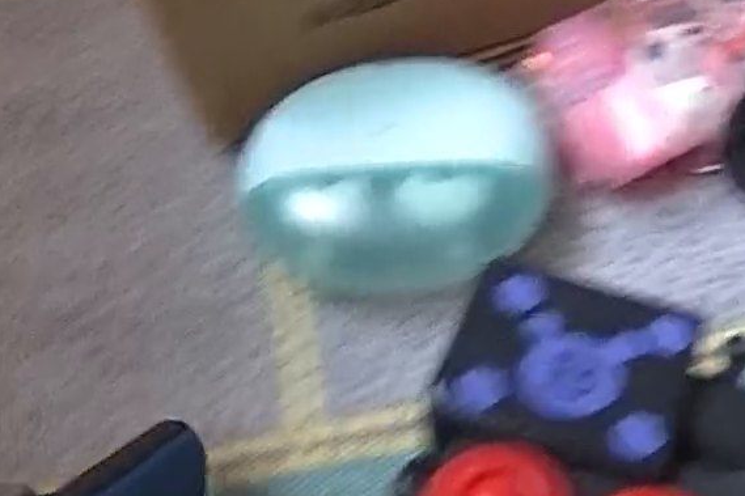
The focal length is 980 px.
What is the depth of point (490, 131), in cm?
17.7
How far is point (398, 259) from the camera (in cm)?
17.3
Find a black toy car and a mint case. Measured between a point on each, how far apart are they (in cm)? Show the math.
Black toy car: at (584, 450), depth ≈ 13.0 cm
Mint case: at (389, 189), depth ≈ 17.2 cm
Offset across the image ≈ 4.8 cm
Depth offset = 17.2 - 13.0 = 4.2 cm
Total distance = sqrt(offset across the image^2 + depth offset^2) = sqrt(4.8^2 + 4.2^2) = 6.4 cm
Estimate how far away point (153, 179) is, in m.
0.202
